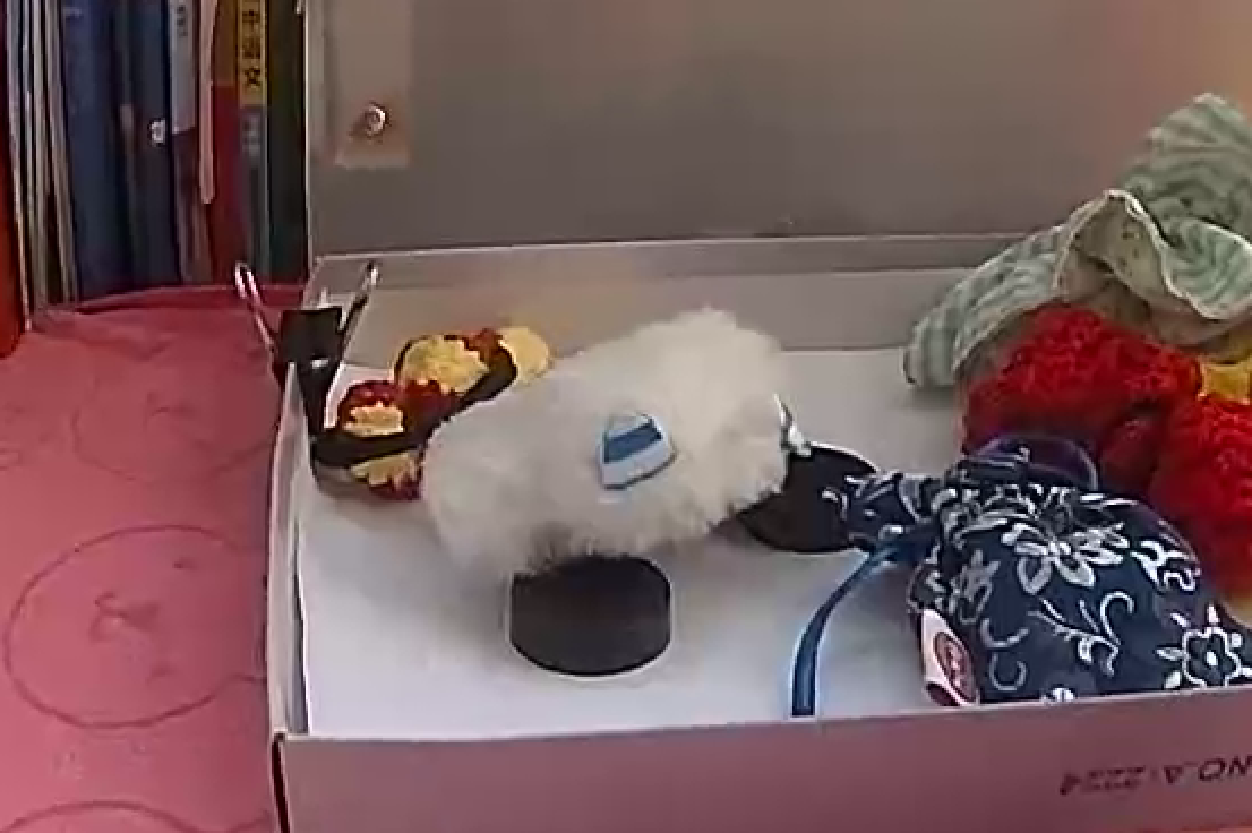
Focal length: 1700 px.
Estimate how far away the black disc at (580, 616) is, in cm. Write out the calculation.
Physical size ≈ 3.3 cm
Endpoints: (506, 616), (671, 616)
Size in the image = 671 − 506 = 165 px
Depth = focal length × physical size / size in the image = 1700 × 3.3 / 165 = 34.0 cm
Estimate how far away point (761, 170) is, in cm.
48.4
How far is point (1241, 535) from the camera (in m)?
0.355
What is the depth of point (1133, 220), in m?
0.389
